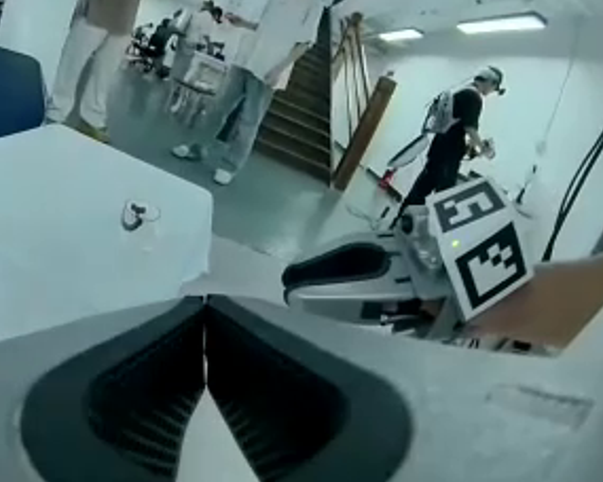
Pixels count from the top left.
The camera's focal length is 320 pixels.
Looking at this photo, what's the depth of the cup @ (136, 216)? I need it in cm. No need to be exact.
approximately 57 cm

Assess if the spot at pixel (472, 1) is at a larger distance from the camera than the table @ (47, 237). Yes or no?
yes

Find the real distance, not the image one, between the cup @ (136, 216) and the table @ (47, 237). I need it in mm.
approximately 189 mm

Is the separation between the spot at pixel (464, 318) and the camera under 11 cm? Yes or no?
no

